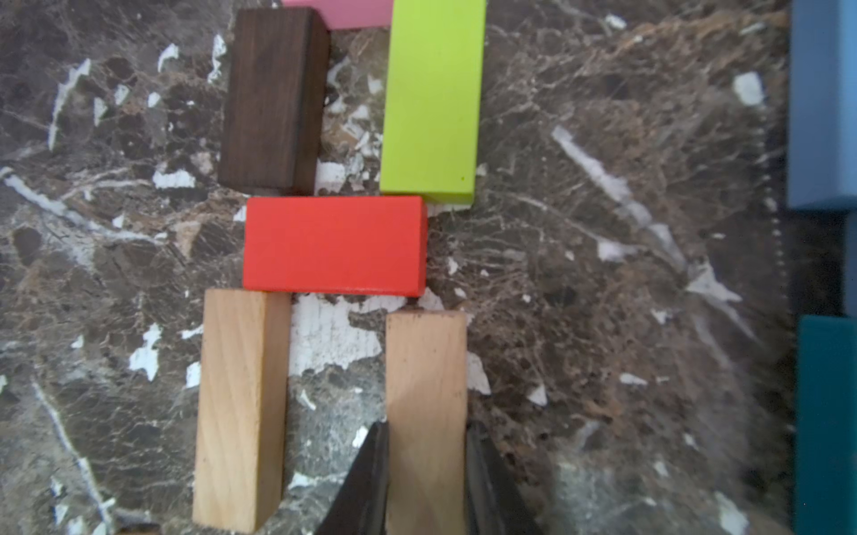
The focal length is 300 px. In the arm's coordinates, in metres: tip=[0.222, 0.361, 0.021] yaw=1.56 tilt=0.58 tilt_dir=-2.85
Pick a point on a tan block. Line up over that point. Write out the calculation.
Tan block: at (240, 408)
Going straight down, the gripper lands at: (426, 439)
Error right in the image ≈ -0.062 m
Error up in the image ≈ 0.006 m
Image right, in the arm's axes = (cos(yaw), sin(yaw)) = (cos(1.56), sin(1.56)) = (0.011, 1.000)
Image up, in the arm's axes = (-sin(yaw), cos(yaw)) = (-1.000, 0.011)
Move = error right × image right + error up × image up = -0.062 × (0.011, 1.000) + 0.006 × (-1.000, 0.011) = (-0.007, -0.062) m
New position = tip + move = (0.222, 0.361) + (-0.007, -0.062) = (0.215, 0.299) m
Distance to move = √((-0.007)² + (-0.062)²) = 0.062 m
Already lined up (within 0.02 m)? 0.062 ≥ 0.02, so no
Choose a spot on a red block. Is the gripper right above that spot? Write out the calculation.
Red block: at (334, 246)
Going straight down, the gripper lands at: (426, 439)
Error right in the image ≈ -0.029 m
Error up in the image ≈ 0.057 m
Image right, in the arm's axes = (cos(yaw), sin(yaw)) = (cos(1.56), sin(1.56)) = (0.011, 1.000)
Image up, in the arm's axes = (-sin(yaw), cos(yaw)) = (-1.000, 0.011)
Move = error right × image right + error up × image up = -0.029 × (0.011, 1.000) + 0.057 × (-1.000, 0.011) = (-0.057, -0.028) m
New position = tip + move = (0.222, 0.361) + (-0.057, -0.028) = (0.165, 0.333) m
Distance to move = √((-0.057)² + (-0.028)²) = 0.064 m
Lined up (within 0.02 m)? 0.064 ≥ 0.02, so no
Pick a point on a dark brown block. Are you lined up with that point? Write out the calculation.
Dark brown block: at (274, 100)
Going straight down, the gripper lands at: (426, 439)
Error right in the image ≈ -0.052 m
Error up in the image ≈ 0.103 m
Image right, in the arm's axes = (cos(yaw), sin(yaw)) = (cos(1.56), sin(1.56)) = (0.011, 1.000)
Image up, in the arm's axes = (-sin(yaw), cos(yaw)) = (-1.000, 0.011)
Move = error right × image right + error up × image up = -0.052 × (0.011, 1.000) + 0.103 × (-1.000, 0.011) = (-0.104, -0.051) m
New position = tip + move = (0.222, 0.361) + (-0.104, -0.051) = (0.118, 0.310) m
Distance to move = √((-0.104)² + (-0.051)²) = 0.116 m
Lined up (within 0.02 m)? 0.116 ≥ 0.02, so no
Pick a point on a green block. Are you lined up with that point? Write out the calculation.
Green block: at (434, 100)
Going straight down, the gripper lands at: (426, 439)
Error right in the image ≈ 0.003 m
Error up in the image ≈ 0.099 m
Image right, in the arm's axes = (cos(yaw), sin(yaw)) = (cos(1.56), sin(1.56)) = (0.011, 1.000)
Image up, in the arm's axes = (-sin(yaw), cos(yaw)) = (-1.000, 0.011)
Move = error right × image right + error up × image up = 0.003 × (0.011, 1.000) + 0.099 × (-1.000, 0.011) = (-0.099, 0.004) m
New position = tip + move = (0.222, 0.361) + (-0.099, 0.004) = (0.123, 0.365) m
Distance to move = √((-0.099)² + 0.004²) = 0.099 m
Lined up (within 0.02 m)? 0.099 ≥ 0.02, so no
